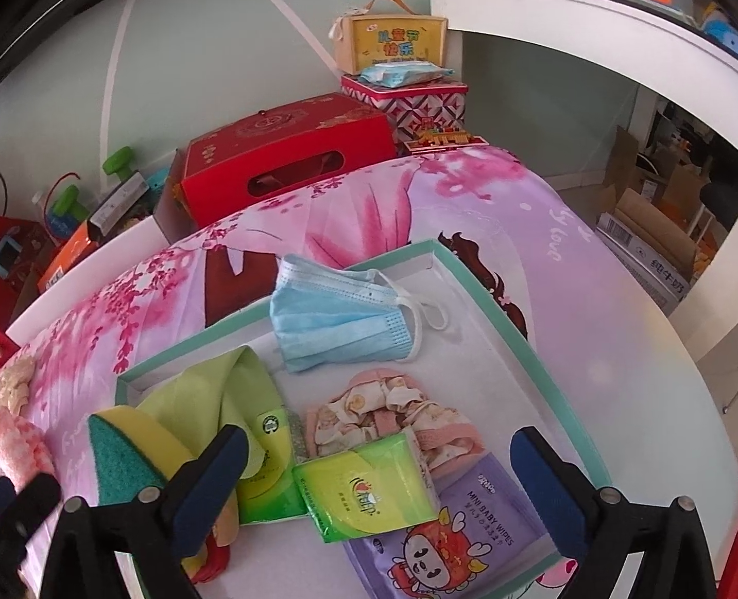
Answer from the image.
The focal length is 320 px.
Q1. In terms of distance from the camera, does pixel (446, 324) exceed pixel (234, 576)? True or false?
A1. true

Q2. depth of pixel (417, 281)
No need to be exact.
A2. 25 cm

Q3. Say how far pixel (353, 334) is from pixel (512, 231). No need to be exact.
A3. 20 cm

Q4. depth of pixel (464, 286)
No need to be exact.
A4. 23 cm

